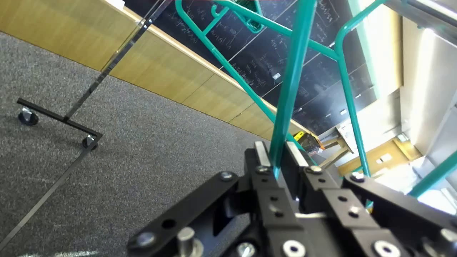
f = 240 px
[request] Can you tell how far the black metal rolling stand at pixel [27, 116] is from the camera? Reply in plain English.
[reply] Along the camera's viewing axis, the black metal rolling stand at pixel [27, 116] is 57.6 inches out.
